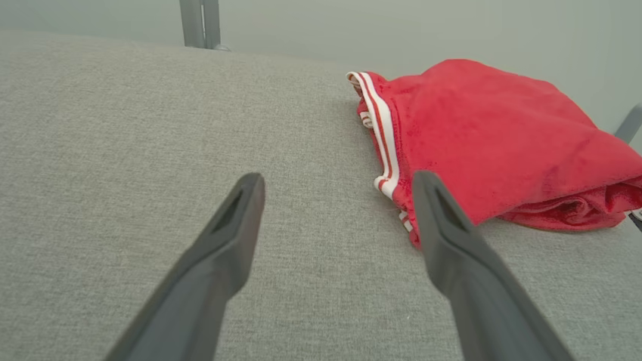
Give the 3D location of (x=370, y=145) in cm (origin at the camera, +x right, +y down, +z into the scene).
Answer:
(4.3, -3.0, 31.9)

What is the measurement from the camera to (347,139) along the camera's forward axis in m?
0.32

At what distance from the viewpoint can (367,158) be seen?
0.998ft

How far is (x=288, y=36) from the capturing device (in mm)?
702

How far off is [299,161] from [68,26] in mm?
661

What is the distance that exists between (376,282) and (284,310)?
5.7 centimetres

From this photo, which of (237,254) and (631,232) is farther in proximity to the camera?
(631,232)

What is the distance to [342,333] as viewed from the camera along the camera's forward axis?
203 millimetres

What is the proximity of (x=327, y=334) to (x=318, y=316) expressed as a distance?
0.035 feet

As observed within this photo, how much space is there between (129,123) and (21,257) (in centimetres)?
12.6

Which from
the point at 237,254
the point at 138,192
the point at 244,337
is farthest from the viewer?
the point at 138,192

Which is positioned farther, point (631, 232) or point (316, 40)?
point (316, 40)

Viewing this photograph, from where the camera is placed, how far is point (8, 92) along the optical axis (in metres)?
0.31

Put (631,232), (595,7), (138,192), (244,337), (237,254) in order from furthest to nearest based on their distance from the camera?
(595,7)
(631,232)
(138,192)
(244,337)
(237,254)

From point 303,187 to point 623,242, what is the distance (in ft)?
0.84

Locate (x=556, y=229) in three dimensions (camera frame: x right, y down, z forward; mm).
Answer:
(180, 38, 283)

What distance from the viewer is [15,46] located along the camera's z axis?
37.1cm

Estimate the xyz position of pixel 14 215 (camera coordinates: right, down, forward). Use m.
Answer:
(-0.189, 0.022, 0.227)

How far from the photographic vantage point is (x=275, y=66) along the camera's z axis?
409 mm

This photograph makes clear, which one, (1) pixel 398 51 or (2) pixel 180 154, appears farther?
(1) pixel 398 51

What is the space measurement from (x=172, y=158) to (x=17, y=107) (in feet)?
0.49

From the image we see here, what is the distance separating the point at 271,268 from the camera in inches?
8.73

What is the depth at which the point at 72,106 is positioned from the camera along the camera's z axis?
0.30m
